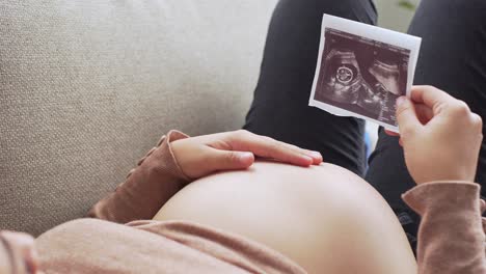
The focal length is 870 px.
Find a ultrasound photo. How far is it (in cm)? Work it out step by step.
Location: (362, 71)
Endpoints: (322, 36), (397, 98)
Apparent size = √((397 - 322)² + (98 - 36)²) = 97 px
True size ≈ 10.5 cm
Distance from the camera = focal length · true size / apparent size = 870 · 10.5 / 97 = 94.2 cm
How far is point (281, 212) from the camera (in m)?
0.890
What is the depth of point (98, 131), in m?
1.031
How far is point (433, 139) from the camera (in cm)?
84.4
